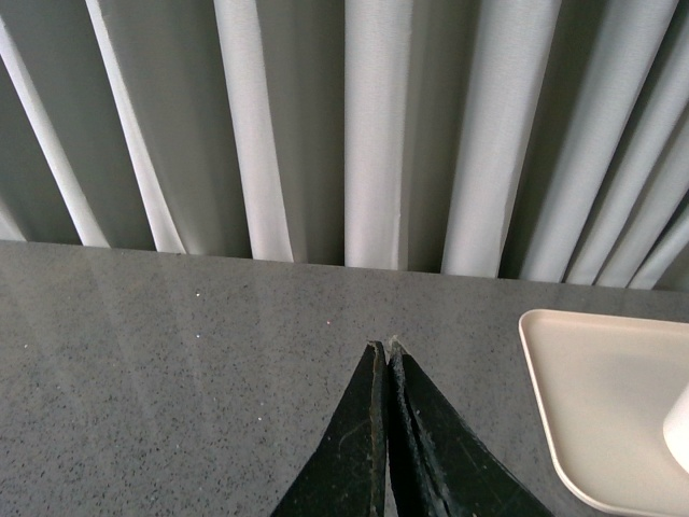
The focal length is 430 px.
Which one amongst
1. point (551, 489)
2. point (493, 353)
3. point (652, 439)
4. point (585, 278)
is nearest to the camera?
point (551, 489)

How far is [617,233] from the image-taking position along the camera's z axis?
0.49m

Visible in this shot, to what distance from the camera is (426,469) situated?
0.216 feet

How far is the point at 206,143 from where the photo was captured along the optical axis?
20.79 inches

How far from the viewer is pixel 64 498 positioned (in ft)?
1.03

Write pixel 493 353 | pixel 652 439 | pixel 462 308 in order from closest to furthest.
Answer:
pixel 652 439
pixel 493 353
pixel 462 308

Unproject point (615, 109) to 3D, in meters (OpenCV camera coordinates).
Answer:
(0.258, -0.147, 0.403)

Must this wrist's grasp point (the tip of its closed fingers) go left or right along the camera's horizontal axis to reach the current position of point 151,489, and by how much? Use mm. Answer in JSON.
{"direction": "left", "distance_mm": 152}

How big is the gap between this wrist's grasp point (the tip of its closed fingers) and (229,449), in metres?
0.29

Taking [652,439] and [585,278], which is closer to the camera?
[652,439]

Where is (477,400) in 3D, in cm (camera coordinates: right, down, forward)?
(12.2, 12.3, 39.1)

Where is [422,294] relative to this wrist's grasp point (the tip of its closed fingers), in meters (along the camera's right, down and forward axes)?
(0.088, 0.015, 0.426)

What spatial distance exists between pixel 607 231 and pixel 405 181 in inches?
9.38

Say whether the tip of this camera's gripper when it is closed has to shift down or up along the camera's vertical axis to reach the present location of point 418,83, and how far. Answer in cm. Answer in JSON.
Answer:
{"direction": "up", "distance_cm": 20.5}

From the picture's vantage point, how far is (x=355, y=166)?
1.607 ft

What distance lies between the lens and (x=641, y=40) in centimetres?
36.5

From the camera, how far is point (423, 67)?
43.2 centimetres

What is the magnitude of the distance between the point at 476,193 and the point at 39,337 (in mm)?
508

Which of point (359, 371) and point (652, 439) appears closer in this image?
point (359, 371)

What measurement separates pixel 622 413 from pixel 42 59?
67.9 centimetres

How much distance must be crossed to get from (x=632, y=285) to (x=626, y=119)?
0.23 meters

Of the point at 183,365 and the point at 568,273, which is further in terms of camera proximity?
the point at 568,273

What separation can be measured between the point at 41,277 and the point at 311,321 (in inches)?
14.40

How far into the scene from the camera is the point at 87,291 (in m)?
0.53

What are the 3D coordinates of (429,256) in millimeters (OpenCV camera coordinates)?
(116, -11, 583)

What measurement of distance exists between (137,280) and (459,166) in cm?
42.2

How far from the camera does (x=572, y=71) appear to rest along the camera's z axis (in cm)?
42.5
